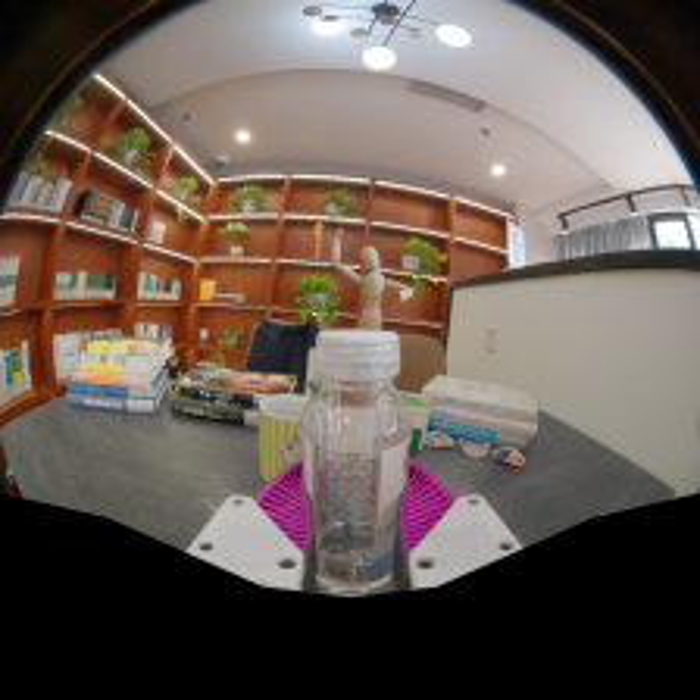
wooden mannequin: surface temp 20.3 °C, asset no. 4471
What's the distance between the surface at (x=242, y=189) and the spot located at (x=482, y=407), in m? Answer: 2.65
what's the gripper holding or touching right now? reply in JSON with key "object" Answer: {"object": "clear bottle with white cap"}
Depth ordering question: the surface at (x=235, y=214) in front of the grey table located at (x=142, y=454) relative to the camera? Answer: No
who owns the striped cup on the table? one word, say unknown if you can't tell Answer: Unknown
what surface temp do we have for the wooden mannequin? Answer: 20.3 °C
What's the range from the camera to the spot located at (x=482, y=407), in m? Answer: 0.44
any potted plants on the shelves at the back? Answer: Yes, there are green potted plants on the shelves.
